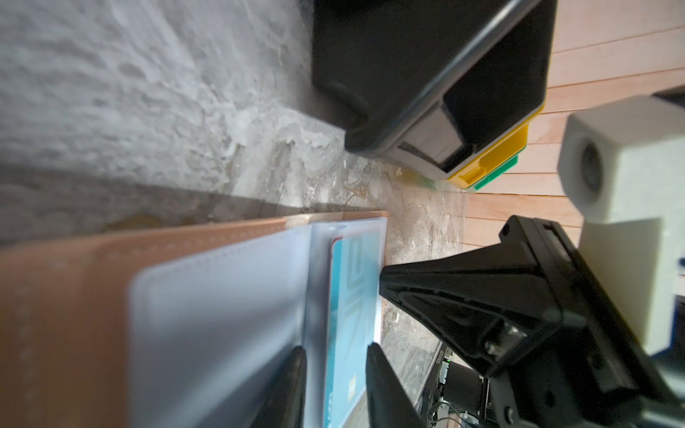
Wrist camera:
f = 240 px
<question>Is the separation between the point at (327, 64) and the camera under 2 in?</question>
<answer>no</answer>
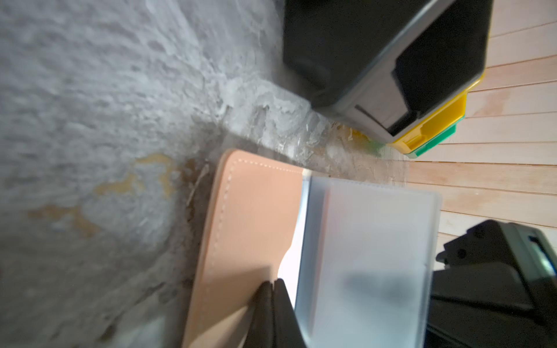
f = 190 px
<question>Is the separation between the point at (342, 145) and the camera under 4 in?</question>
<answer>no</answer>
